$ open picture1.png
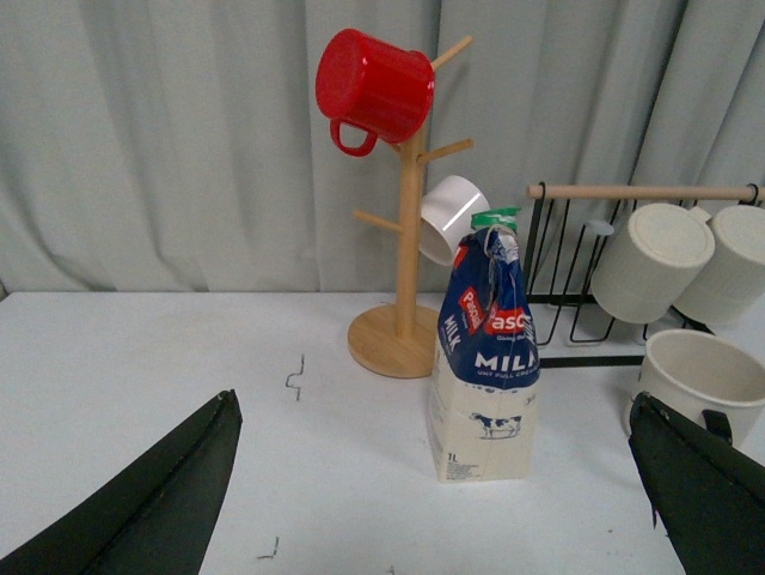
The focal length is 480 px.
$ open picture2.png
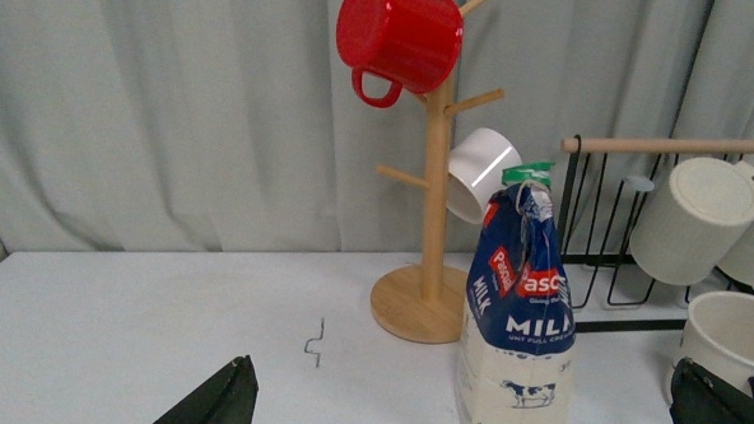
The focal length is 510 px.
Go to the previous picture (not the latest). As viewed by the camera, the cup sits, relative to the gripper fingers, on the right.
